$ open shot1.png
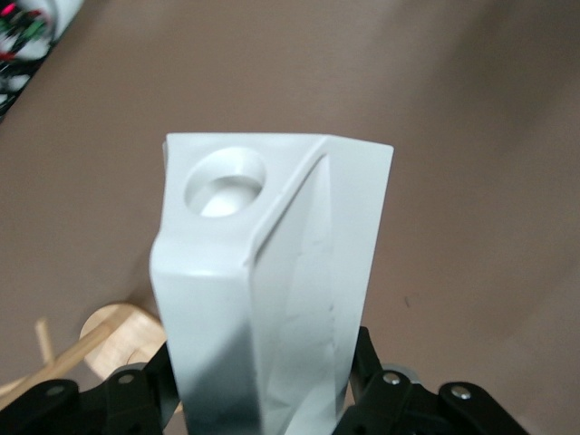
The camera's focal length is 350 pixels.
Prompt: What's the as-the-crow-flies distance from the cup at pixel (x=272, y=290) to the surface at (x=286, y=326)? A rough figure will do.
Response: approximately 2 cm

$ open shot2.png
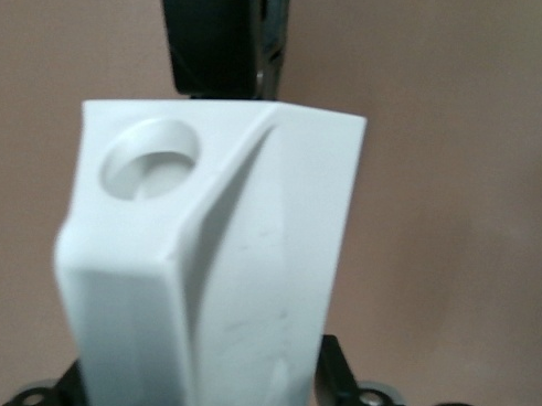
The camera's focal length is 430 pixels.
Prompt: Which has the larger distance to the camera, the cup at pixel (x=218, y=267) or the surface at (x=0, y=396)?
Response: the surface at (x=0, y=396)

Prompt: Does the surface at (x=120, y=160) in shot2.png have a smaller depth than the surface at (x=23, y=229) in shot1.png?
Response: yes

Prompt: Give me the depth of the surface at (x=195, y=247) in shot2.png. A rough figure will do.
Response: approximately 9 cm

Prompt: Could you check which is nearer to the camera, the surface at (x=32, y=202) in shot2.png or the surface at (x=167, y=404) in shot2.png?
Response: the surface at (x=167, y=404) in shot2.png

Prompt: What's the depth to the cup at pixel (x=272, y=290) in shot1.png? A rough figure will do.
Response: approximately 9 cm

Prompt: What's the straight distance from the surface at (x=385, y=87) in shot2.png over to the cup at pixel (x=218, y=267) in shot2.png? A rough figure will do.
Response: approximately 47 cm

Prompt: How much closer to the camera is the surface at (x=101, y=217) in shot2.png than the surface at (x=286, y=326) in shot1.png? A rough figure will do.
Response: 3 cm

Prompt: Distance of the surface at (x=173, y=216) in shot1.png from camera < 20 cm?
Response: yes

